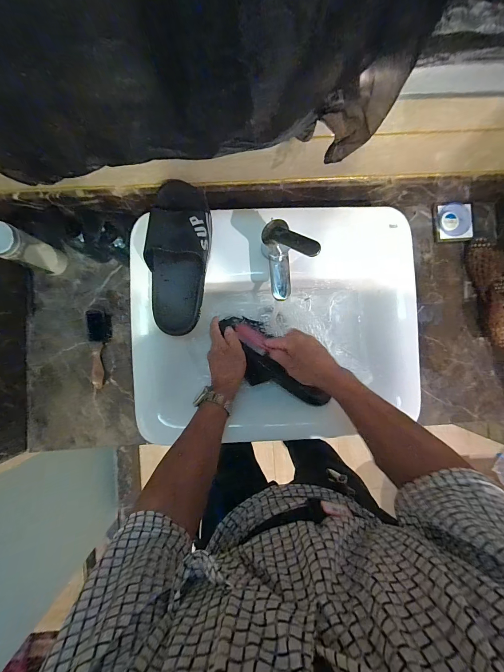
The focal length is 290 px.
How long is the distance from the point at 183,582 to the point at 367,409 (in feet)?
1.035

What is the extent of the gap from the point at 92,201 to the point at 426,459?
0.713 m

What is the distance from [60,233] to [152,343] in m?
0.304

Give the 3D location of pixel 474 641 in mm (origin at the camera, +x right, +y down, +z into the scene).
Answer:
(136, 186, 177)

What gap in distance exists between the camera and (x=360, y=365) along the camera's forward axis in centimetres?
61.9

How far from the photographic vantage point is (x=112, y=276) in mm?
650

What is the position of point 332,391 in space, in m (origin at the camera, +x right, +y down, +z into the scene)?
(0.128, 0.088, 0.465)

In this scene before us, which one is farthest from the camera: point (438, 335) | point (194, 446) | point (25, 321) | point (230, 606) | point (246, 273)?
point (438, 335)

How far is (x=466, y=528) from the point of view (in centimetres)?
26.9

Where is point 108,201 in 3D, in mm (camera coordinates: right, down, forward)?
(-279, -262, 577)

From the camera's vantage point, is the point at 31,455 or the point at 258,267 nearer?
the point at 258,267

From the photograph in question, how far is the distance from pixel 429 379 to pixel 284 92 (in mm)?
644

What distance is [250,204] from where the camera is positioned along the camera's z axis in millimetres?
597

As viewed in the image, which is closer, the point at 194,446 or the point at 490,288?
the point at 194,446

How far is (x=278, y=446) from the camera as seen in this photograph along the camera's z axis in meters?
1.363

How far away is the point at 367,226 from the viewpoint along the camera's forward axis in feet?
1.919

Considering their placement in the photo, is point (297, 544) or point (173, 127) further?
point (173, 127)

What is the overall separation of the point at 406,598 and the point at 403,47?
1.513 feet

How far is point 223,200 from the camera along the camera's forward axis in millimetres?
599

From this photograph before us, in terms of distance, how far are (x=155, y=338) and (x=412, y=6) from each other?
53.3 cm

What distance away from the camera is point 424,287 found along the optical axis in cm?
69.4

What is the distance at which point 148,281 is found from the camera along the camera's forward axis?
55.8 cm

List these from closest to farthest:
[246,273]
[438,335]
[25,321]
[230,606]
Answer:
[230,606]
[246,273]
[25,321]
[438,335]
